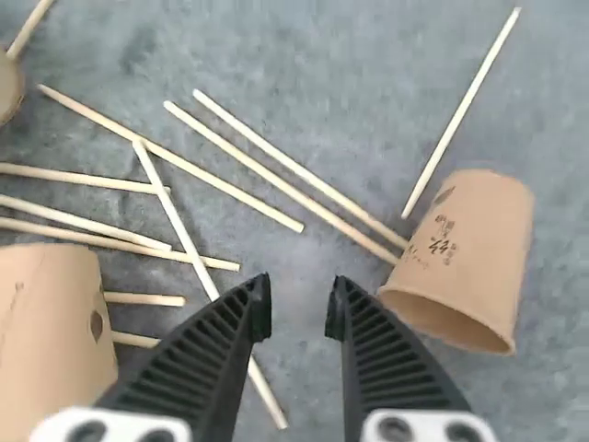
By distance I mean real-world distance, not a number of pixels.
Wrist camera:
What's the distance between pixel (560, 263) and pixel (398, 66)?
About 17.4 cm
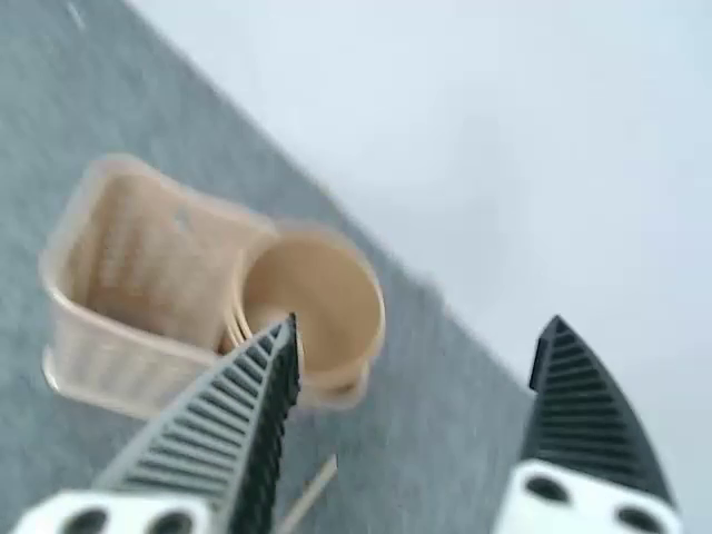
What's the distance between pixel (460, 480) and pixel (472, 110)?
About 30.0 cm
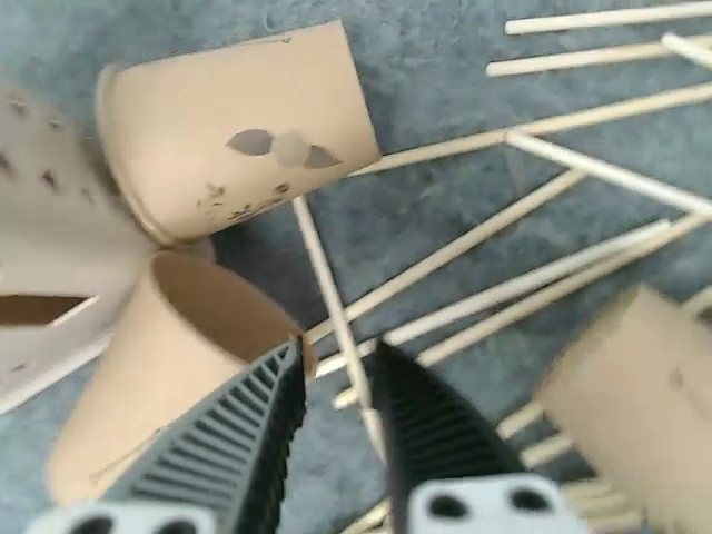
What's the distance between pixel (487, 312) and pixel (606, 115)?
About 9.1 cm
